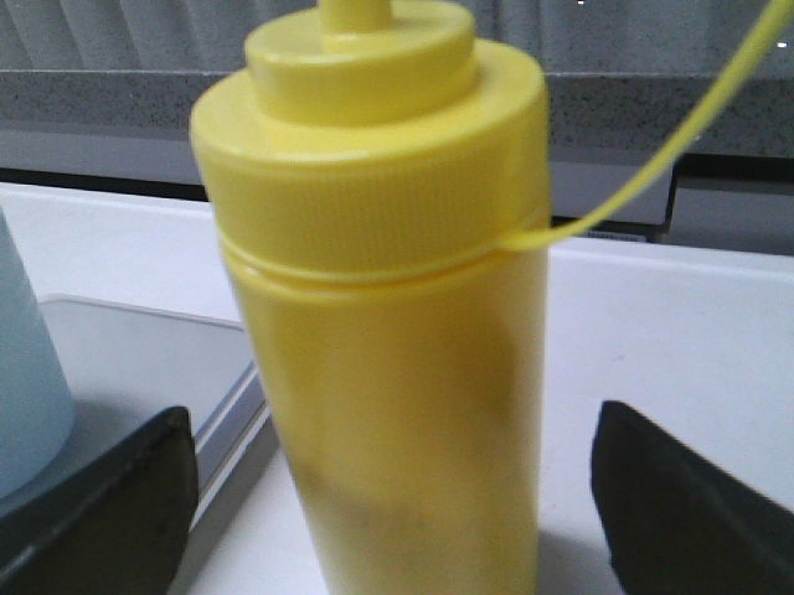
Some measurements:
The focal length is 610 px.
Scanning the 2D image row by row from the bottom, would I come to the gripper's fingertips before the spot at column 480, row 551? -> no
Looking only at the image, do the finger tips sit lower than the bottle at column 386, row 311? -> yes
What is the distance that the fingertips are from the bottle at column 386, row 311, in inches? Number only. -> 1.3
